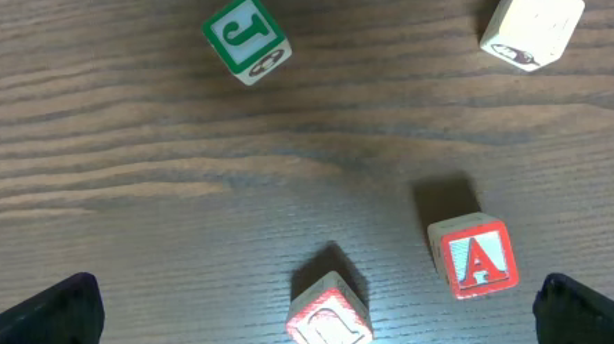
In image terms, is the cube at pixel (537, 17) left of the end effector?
no
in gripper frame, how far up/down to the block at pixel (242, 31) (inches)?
up 1.1 inches
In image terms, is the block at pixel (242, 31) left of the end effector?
yes
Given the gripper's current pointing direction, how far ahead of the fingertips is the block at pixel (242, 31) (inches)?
approximately 5.3 inches
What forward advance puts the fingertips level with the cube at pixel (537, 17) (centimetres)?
approximately 13.4 centimetres
